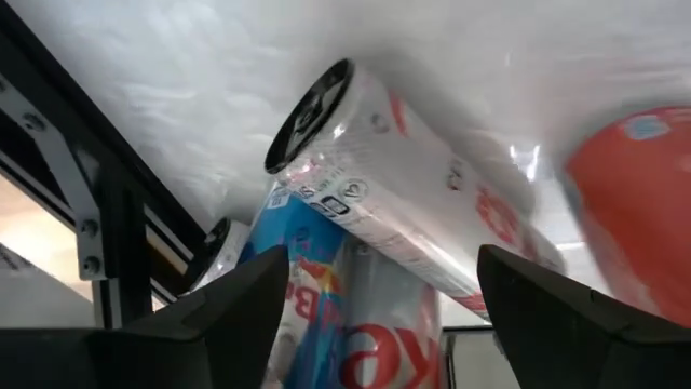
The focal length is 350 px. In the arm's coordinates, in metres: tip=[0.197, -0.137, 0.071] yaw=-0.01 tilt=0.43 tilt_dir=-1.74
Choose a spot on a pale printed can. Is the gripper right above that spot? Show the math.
Pale printed can: at (358, 157)
Spot straight below the gripper: (381, 193)
Gap right in the picture ≈ -0.009 m
Gap up in the picture ≈ 0.014 m
Picture right, in the arm's axes = (cos(yaw), sin(yaw)) = (cos(-0.01), sin(-0.01)) = (1.000, -0.010)
Picture up, in the arm's axes = (-sin(yaw), cos(yaw)) = (0.010, 1.000)
Move = gap right * picture right + gap up * picture up = -0.009 * (1.000, -0.010) + 0.014 * (0.010, 1.000) = (-0.009, 0.014) m
New position = tip + move = (0.197, -0.137) + (-0.009, 0.014) = (0.188, -0.123) m
Distance to move = sqrt((-0.009)^2 + 0.014^2) = 0.017 m
Lined up (within 0.02 m)? 0.017 < 0.02, so yes
